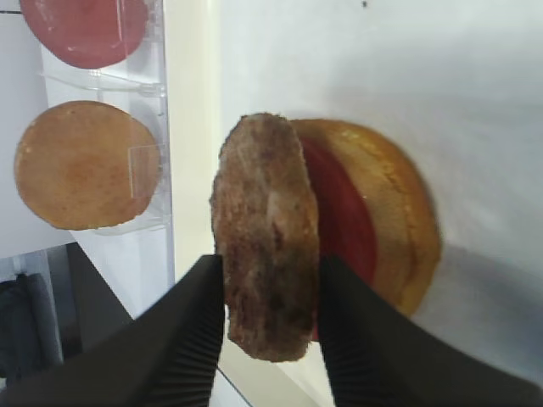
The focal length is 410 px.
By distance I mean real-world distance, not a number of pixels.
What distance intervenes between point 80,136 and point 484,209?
0.846ft

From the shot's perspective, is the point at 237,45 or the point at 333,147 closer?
the point at 333,147

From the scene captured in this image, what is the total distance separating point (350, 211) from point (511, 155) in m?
0.051

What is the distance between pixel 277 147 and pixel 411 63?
58 mm

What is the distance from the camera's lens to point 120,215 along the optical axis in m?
0.316

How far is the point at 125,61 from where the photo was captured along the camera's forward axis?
0.354m

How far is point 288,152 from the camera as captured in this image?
11.9 centimetres

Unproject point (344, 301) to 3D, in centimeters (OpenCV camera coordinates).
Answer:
(1.5, 2.4, 9.0)

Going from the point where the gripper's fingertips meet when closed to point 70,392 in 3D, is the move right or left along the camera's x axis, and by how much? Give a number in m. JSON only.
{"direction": "left", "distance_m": 0.026}

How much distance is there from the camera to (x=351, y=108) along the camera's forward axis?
0.164 meters

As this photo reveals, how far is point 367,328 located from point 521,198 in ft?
0.239

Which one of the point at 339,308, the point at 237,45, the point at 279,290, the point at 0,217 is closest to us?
the point at 339,308

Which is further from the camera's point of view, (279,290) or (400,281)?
(400,281)

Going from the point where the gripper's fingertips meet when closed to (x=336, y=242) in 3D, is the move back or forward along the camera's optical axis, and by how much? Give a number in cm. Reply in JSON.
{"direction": "forward", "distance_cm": 2.7}

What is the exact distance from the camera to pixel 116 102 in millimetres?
384

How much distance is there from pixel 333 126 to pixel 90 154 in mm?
205

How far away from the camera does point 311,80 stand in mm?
178

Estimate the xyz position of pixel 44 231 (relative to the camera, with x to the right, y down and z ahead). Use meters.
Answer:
(-0.413, 0.073, 0.752)

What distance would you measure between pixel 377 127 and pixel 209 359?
0.100m

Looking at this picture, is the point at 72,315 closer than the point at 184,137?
No

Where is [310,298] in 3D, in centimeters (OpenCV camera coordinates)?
(1.0, 3.0, 11.4)

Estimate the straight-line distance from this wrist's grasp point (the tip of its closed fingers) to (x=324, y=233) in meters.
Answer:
0.037

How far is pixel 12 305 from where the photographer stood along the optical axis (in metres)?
1.207

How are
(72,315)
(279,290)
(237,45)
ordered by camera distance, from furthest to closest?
1. (72,315)
2. (237,45)
3. (279,290)

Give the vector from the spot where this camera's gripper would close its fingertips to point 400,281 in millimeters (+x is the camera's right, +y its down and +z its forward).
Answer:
(43, 6, 17)

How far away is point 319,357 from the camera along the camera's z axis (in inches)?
8.34

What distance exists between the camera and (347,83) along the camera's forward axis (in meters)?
0.164
